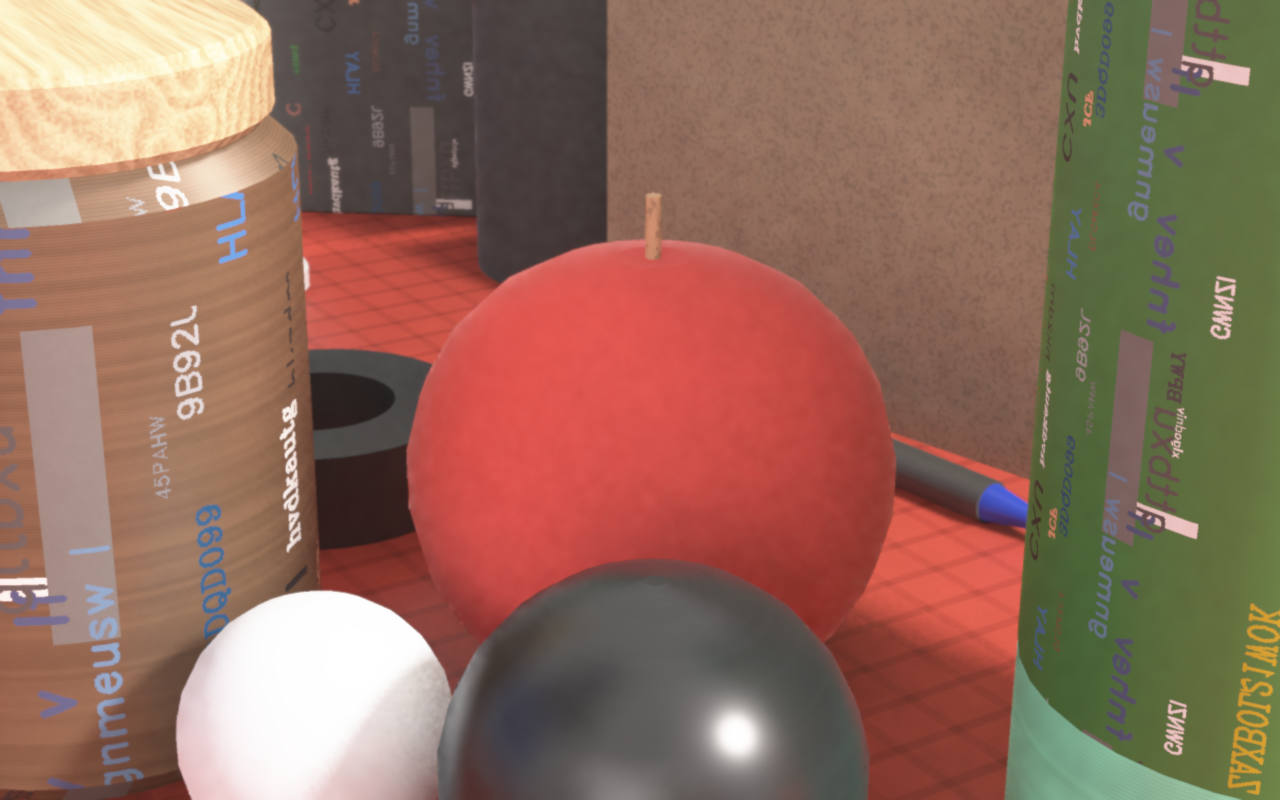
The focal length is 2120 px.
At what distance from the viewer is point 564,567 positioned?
31.6 centimetres

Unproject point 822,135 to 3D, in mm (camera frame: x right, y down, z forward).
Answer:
(39, -57, 456)

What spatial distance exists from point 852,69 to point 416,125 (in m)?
0.193

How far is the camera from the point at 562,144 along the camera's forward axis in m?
0.532

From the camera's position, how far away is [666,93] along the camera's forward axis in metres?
0.486

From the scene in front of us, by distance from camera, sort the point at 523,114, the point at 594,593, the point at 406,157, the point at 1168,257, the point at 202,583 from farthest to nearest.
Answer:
the point at 406,157 > the point at 523,114 > the point at 202,583 > the point at 594,593 > the point at 1168,257

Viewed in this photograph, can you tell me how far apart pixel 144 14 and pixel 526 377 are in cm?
7.9

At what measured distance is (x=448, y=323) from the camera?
52.9 cm

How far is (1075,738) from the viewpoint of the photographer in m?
0.269

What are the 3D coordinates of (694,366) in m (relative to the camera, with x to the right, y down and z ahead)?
(0.008, -0.005, 0.316)

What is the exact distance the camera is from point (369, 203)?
2.016ft

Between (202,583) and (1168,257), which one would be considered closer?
(1168,257)

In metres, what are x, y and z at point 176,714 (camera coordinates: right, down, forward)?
(-0.070, 0.047, 0.318)

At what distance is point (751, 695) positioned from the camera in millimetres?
257

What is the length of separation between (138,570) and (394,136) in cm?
31.6

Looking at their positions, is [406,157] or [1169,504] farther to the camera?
[406,157]

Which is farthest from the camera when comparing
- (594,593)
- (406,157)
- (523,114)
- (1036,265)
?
(406,157)

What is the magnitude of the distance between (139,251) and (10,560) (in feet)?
0.161

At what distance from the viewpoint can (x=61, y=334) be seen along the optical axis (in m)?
0.291

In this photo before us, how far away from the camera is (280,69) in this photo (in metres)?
0.602

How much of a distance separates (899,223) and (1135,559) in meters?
0.203
